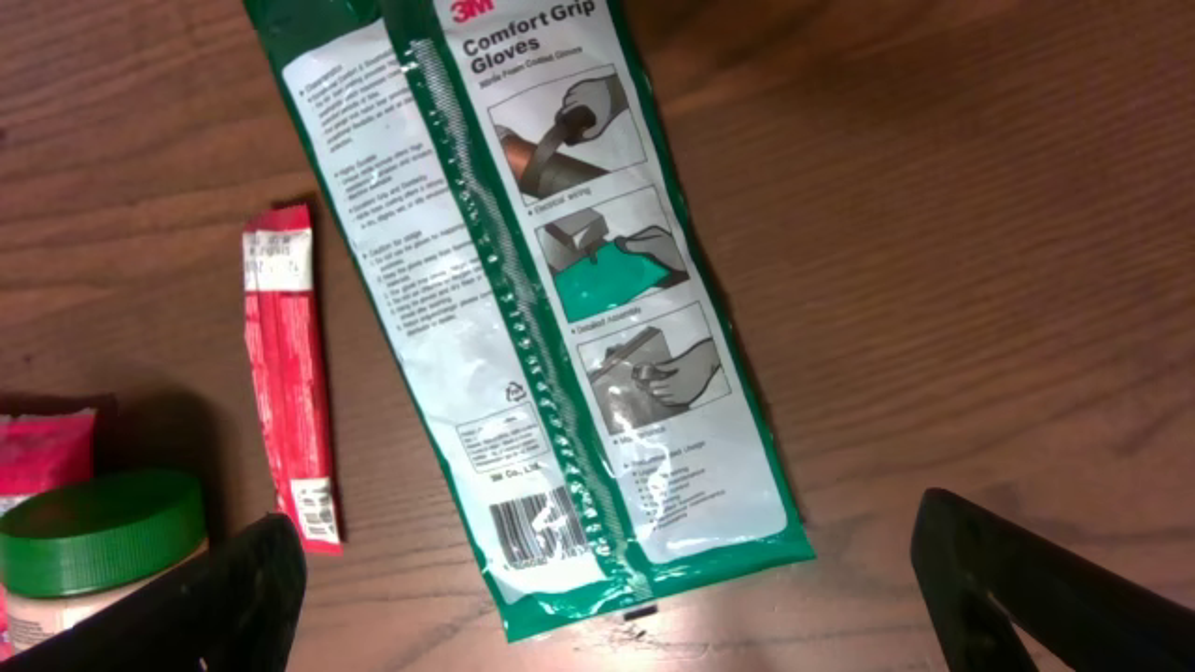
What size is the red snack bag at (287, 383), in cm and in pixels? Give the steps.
Physical size ≈ 14.7 cm
Opposite edges: (272, 212), (302, 544)
Size in pixels = √((302 − 272)² + (544 − 212)²) = 333 px
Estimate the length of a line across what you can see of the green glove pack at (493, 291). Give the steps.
Physical size ≈ 13.1 cm
Opposite edges: (384, 331), (689, 220)
Size in pixels = √((689 − 384)² + (331 − 220)²) = 325 px
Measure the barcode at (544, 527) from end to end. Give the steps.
Physical size ≈ 3.6 cm
Opposite edges: (498, 540), (578, 518)
Size in pixels = √((578 − 498)² + (540 − 518)²) = 83 px
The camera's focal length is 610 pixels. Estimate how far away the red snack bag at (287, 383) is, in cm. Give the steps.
Depth = focal length × physical size ÷ size in pixels = 610 × 14.7 ÷ 333 = 26.9 cm
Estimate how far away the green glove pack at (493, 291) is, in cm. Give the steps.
Depth = focal length × physical size ÷ size in pixels = 610 × 13.1 ÷ 325 = 24.6 cm
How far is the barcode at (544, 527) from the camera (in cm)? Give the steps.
Depth = focal length × physical size ÷ size in pixels = 610 × 3.6 ÷ 83 = 26.5 cm
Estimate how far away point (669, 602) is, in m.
0.272
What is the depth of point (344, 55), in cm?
23.0
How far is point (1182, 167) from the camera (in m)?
0.222
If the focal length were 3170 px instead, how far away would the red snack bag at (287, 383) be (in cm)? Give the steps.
Depth = focal length × physical size ÷ size in pixels = 3170 × 14.7 ÷ 333 = 139.9 cm
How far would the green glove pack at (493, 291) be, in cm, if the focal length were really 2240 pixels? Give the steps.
Depth = focal length × physical size ÷ size in pixels = 2240 × 13.1 ÷ 325 = 90.3 cm
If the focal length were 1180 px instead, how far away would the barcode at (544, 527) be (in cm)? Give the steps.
Depth = focal length × physical size ÷ size in pixels = 1180 × 3.6 ÷ 83 = 51.2 cm
